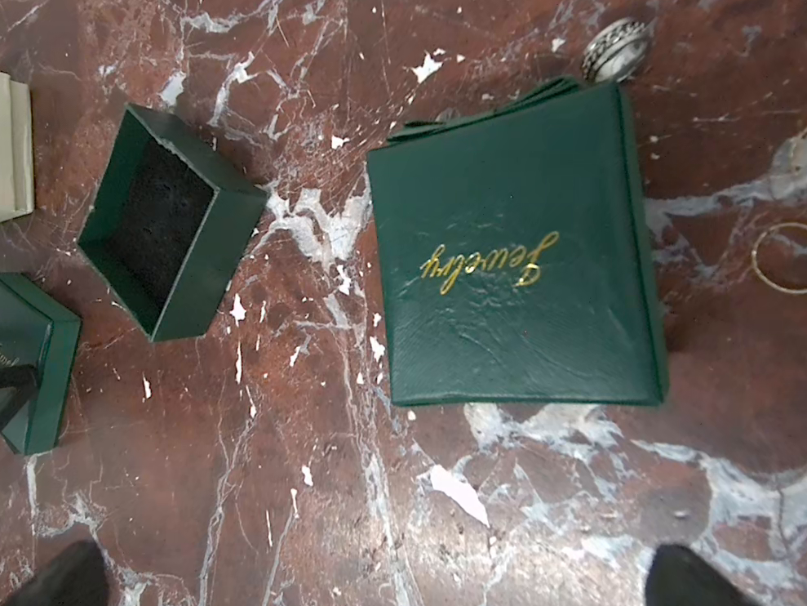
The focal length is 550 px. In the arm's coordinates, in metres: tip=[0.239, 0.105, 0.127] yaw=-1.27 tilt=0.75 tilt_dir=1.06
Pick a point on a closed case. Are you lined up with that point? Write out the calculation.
Closed case: pixel (523, 260)
Going straight down, the gripper lands at: (554, 421)
Offset right in the picture ≈ 0.000 m
Offset up in the picture ≈ 0.052 m
Picture right, in the arm's axes = (cos(yaw), sin(yaw)) = (cos(-1.27), sin(-1.27)) = (0.296, -0.955)
Picture up, in the arm's axes = (-sin(yaw), cos(yaw)) = (0.955, 0.296)
Move = offset right × picture right + offset up × picture up = 0.000 × (0.296, -0.955) + 0.052 × (0.955, 0.296) = (0.050, 0.015) m
Goal = tip + move = (0.239, 0.105) + (0.050, 0.015) = (0.289, 0.120) m
Distance to move = √(0.050² + 0.015²) = 0.052 m
Lined up (within 0.02 m)? 0.052 ≥ 0.02, so no
